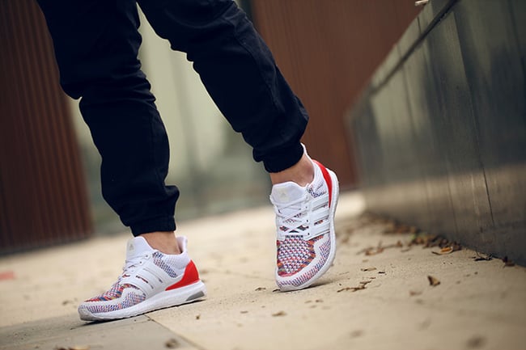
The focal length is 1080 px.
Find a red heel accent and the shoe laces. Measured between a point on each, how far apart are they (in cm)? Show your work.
Red heel accent: pixel (327, 180), depth ≈ 234.9 cm
Shoe laces: pixel (292, 217), depth ≈ 227.7 cm
Gap in the image plane ≈ 10.9 cm
Depth gap = 234.9 - 227.7 = 7.2 cm
Total distance = sqrt(gap in the image plane^2 + depth gap^2) = sqrt(10.9^2 + 7.2^2) = 13.1 cm
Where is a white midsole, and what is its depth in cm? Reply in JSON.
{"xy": [151, 303], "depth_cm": 232.4}
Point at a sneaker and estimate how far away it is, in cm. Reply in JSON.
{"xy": [304, 228], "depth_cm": 227.4}
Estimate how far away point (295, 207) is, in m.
2.269
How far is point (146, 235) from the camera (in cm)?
233.8
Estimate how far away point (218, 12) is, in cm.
214.4
